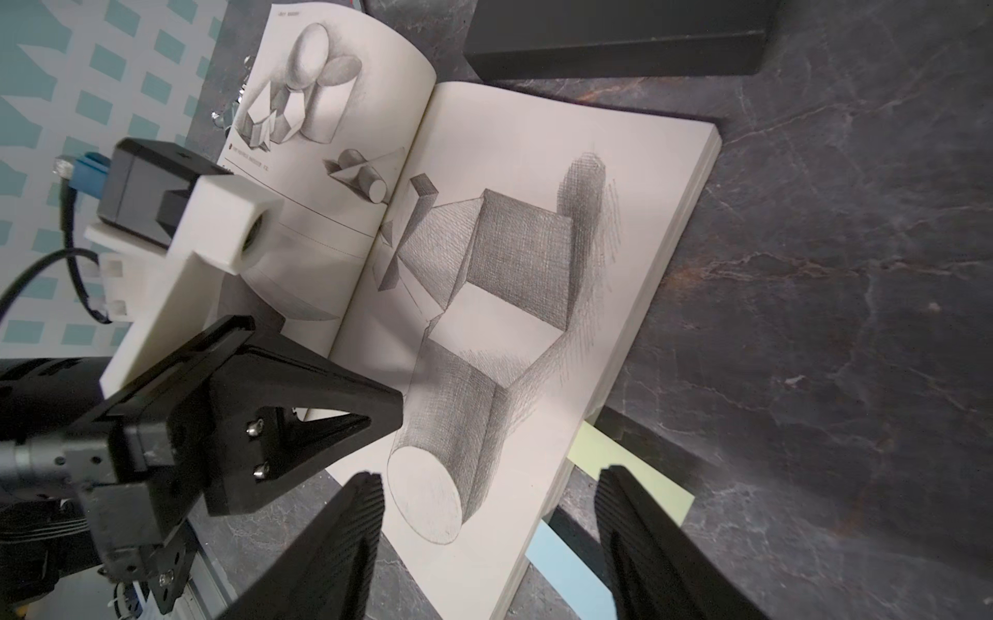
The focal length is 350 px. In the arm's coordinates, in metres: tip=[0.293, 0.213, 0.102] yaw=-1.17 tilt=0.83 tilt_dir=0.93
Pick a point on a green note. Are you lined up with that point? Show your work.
Green note: at (613, 446)
Spot straight below the gripper: (575, 452)
Offset right in the image ≈ 0.018 m
Offset up in the image ≈ 0.003 m
Image right, in the arm's axes = (cos(yaw), sin(yaw)) = (cos(-1.17), sin(-1.17)) = (0.390, -0.921)
Image up, in the arm's axes = (-sin(yaw), cos(yaw)) = (0.921, 0.390)
Move = offset right · image right + offset up · image up = 0.018 · (0.390, -0.921) + 0.003 · (0.921, 0.390) = (0.010, -0.015) m
New position = tip + move = (0.293, 0.213) + (0.010, -0.015) = (0.303, 0.198) m
Distance to move = √(0.010² + (-0.015)²) = 0.018 m
Lined up (within 0.02 m)? 0.018 < 0.02, so yes
